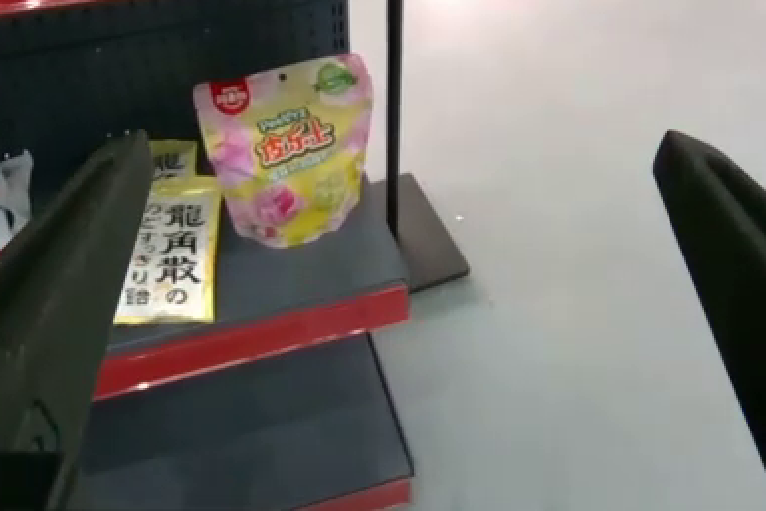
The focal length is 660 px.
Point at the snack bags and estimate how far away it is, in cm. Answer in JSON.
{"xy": [287, 146], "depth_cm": 65.1}
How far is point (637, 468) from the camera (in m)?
1.12
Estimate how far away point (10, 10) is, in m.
0.35
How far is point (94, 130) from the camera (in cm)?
81.5
